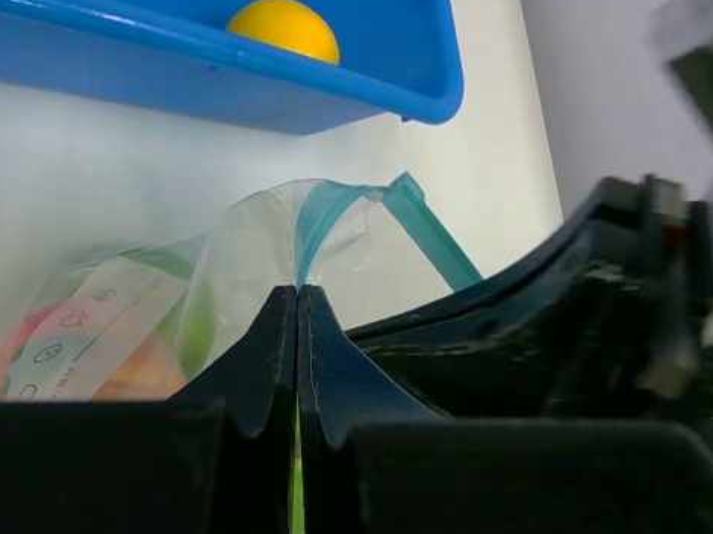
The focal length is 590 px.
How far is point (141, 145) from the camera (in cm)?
37.6
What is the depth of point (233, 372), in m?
0.092
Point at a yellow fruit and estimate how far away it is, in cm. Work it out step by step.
Position in the image: (280, 21)
Edge pixels: (240, 9), (335, 39)
Span in the image = sqrt((335 - 240)^2 + (39 - 9)^2) = 100 px
Real span: about 6.6 cm
Distance = focal length * real span / span in the image = 590 * 6.6 / 100 = 38.9 cm
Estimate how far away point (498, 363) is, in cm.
16.2
